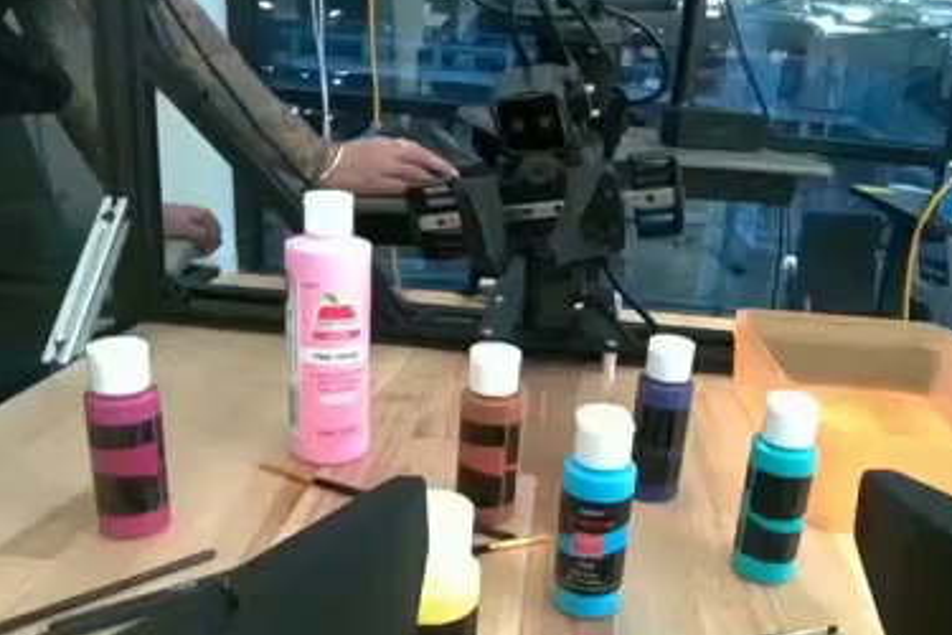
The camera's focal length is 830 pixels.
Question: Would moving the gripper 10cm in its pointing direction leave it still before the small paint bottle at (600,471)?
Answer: Yes.

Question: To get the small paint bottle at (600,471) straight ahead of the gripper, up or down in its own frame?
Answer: In gripper coordinates, the vertical direction toward the small paint bottle at (600,471) is down.

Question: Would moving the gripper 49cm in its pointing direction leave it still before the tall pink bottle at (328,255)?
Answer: No.

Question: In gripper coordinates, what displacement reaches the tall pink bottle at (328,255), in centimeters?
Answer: In the end effector's own frame, reaching the tall pink bottle at (328,255) takes a move of 15.3cm left, 5.3cm down and 36.1cm forward.

